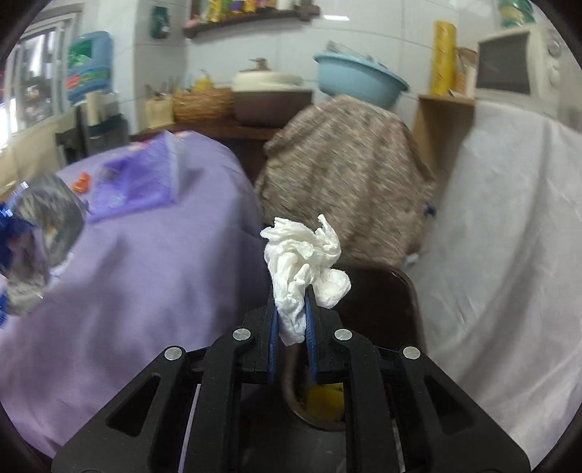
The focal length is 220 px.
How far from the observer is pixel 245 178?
33.3cm

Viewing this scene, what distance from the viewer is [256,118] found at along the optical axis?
630 millimetres

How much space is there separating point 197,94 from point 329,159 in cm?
55.3

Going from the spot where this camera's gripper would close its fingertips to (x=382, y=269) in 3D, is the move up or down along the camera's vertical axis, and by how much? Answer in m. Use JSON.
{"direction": "down", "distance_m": 0.028}

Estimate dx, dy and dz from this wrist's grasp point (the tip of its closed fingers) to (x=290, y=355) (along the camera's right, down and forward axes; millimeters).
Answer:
(-1, 128, 150)

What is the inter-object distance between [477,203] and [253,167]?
2.268ft

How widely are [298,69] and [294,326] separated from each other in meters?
1.141

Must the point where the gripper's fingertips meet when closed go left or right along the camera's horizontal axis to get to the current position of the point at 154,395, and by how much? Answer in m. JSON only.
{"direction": "left", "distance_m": 0.045}

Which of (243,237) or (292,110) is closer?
(243,237)

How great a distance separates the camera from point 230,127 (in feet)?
2.195

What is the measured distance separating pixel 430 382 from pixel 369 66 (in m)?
0.725

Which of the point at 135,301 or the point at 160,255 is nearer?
the point at 135,301

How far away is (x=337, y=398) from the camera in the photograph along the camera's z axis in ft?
1.198

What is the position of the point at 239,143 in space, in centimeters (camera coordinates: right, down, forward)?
(-17.8, -32.2, 71.8)

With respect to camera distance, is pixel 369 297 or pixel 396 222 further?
pixel 396 222

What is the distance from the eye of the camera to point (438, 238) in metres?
0.397

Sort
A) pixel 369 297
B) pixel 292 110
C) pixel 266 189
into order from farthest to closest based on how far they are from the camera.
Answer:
1. pixel 266 189
2. pixel 292 110
3. pixel 369 297

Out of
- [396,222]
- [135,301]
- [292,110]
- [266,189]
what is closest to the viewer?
[135,301]

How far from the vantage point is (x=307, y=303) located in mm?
100

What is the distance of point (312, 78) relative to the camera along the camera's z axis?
877mm

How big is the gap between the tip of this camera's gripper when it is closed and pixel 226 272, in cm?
9.9

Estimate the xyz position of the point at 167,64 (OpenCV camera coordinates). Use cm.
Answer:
(-67.9, -94.1, 81.5)

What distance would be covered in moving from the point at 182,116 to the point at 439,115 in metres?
1.142

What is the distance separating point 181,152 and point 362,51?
100.0cm

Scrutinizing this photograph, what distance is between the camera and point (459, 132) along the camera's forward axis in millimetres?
676

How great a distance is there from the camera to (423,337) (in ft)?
0.925

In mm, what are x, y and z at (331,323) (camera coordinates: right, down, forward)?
(16, 35, 86)
